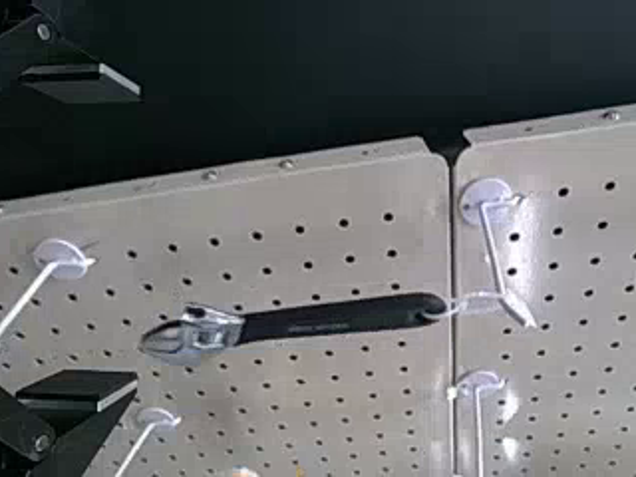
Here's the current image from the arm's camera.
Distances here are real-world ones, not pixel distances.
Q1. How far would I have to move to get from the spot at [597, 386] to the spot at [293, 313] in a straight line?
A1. 31.8 cm

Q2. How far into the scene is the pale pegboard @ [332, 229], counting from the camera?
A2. 29.4 cm

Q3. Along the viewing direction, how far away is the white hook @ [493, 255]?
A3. 23.9 cm

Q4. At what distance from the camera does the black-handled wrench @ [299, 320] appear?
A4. 20.9 cm

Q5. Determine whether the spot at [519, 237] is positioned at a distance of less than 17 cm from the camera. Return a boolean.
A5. false

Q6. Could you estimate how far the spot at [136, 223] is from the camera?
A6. 29.4 cm

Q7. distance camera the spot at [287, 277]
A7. 31.4 cm

